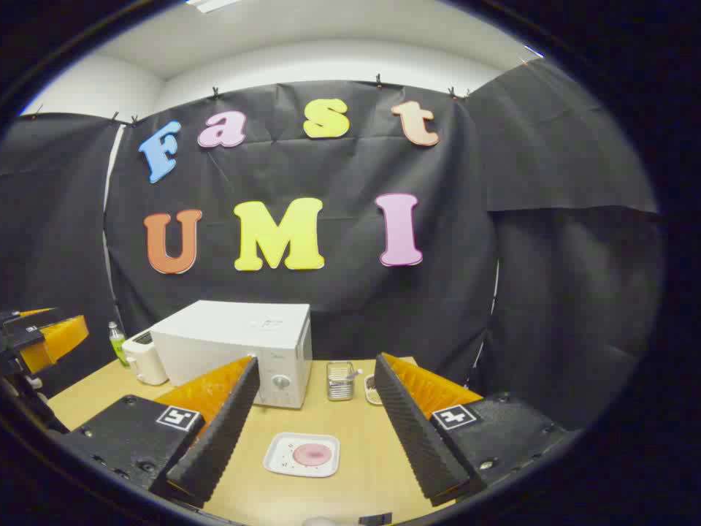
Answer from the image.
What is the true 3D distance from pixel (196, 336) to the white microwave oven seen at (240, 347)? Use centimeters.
12.5 cm
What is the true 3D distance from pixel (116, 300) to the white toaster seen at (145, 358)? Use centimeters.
57.7 cm
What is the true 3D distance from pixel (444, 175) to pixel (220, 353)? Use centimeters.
101.5 cm
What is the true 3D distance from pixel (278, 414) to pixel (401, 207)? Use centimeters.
86.5 cm
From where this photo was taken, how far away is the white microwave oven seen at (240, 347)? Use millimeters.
441 mm
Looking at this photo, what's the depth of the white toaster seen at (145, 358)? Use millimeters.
397 mm
